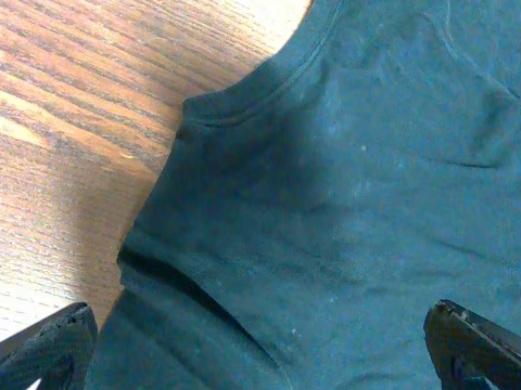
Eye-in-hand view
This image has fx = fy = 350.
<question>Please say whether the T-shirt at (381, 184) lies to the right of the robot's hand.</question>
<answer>yes</answer>
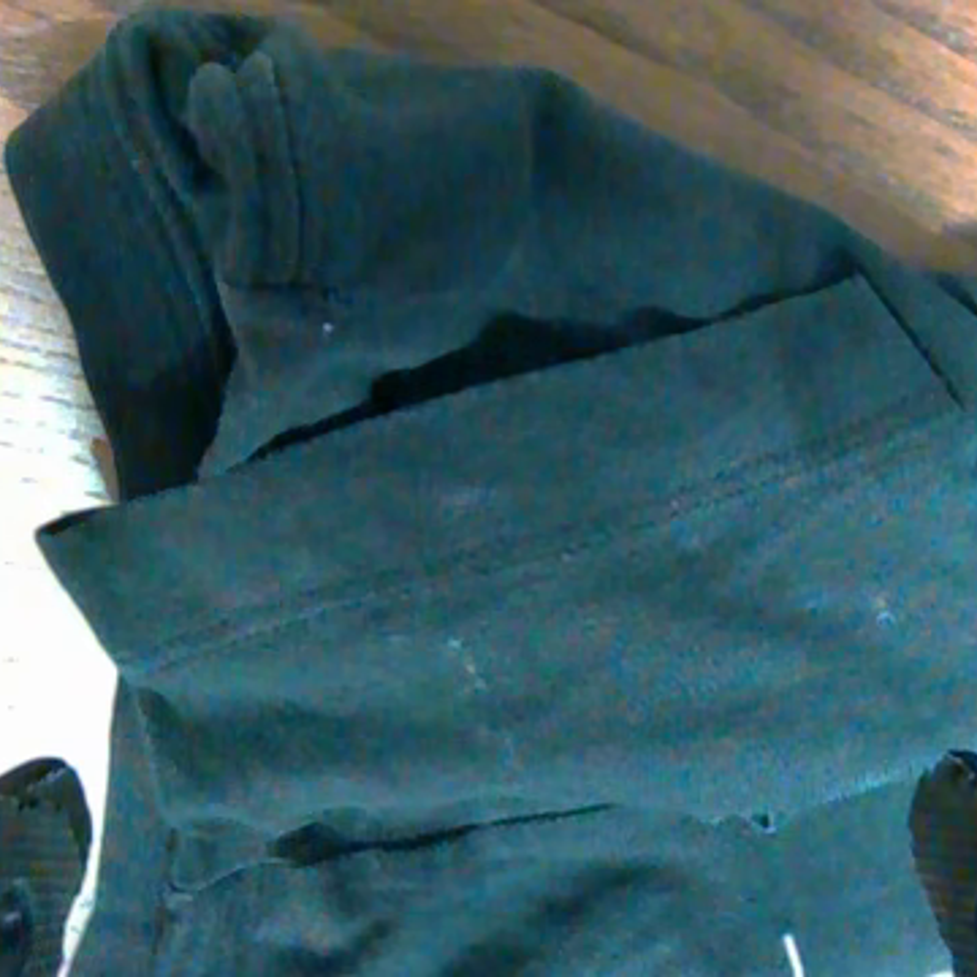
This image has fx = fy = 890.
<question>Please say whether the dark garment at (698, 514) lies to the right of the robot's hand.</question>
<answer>yes</answer>
